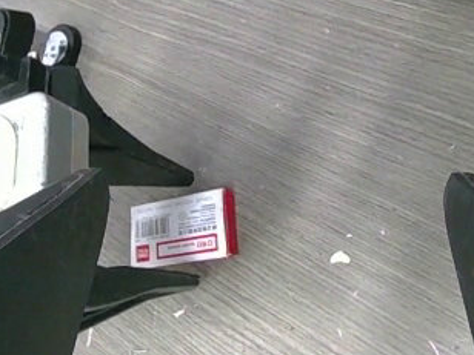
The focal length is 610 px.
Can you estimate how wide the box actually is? 1.5 inches
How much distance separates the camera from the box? 14.4 inches
